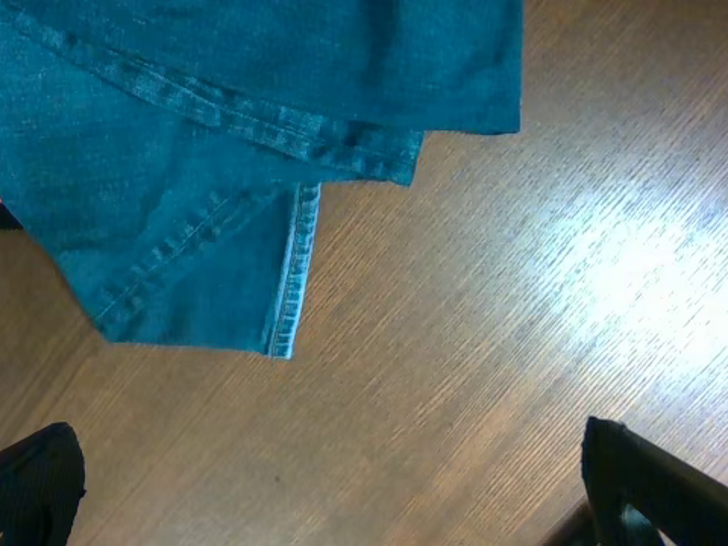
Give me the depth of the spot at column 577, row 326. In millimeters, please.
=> 314
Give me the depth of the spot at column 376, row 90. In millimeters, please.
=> 234
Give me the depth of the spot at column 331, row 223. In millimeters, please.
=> 288
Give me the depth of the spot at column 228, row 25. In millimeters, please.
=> 204
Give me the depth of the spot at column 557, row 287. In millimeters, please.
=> 308
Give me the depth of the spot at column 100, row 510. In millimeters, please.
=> 305
